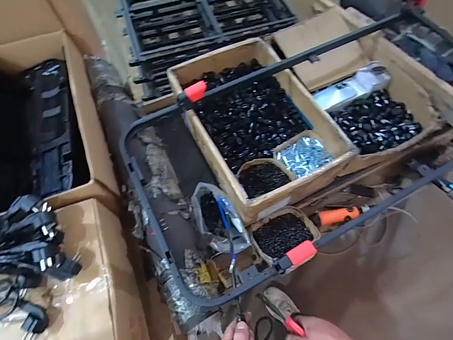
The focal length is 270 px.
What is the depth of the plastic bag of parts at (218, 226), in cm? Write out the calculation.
Endpoints: (198, 182), (241, 251)
Physical size: about 22.8 cm
Apparent size = sqrt((241 - 198)^2 + (251 - 182)^2) = 81 px
Distance = focal length * physical size / apparent size = 270 * 22.8 / 81 = 76.0 cm
